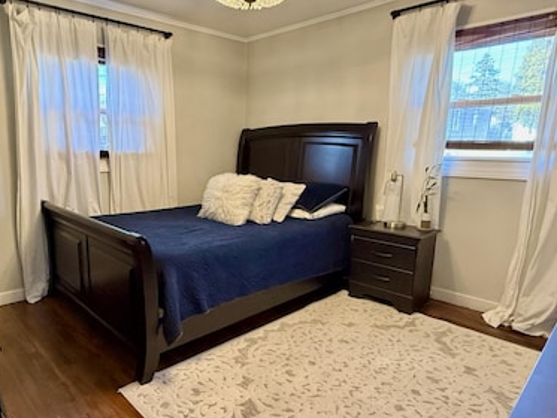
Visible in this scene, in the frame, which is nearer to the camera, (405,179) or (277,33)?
(405,179)

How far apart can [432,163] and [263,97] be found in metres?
2.10

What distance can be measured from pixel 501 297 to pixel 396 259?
0.84 metres

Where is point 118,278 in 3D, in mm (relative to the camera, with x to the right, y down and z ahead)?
(-956, 413, 2116)

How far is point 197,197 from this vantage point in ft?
14.4

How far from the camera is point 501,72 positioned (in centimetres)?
319

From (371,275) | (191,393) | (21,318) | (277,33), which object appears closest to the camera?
(191,393)

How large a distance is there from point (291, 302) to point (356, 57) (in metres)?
2.36

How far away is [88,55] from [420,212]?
311cm

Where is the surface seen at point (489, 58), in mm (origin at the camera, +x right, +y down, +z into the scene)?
(1536, -1123, 3225)

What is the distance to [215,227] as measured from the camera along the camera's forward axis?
300cm

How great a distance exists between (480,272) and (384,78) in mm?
1840

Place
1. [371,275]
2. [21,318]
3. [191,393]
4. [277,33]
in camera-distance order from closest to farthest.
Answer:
[191,393] < [21,318] < [371,275] < [277,33]

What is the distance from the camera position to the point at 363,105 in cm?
383

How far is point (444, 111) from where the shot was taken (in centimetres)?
330

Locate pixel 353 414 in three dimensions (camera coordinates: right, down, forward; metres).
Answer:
(0.35, 1.03, 1.95)

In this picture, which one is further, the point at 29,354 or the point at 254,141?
the point at 254,141

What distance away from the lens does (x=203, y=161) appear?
4.37m

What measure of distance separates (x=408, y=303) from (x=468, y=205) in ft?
3.08

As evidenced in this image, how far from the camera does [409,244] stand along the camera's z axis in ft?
10.3

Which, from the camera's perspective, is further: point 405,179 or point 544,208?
point 405,179

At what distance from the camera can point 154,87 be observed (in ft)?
11.9

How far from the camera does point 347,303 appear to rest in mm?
3328
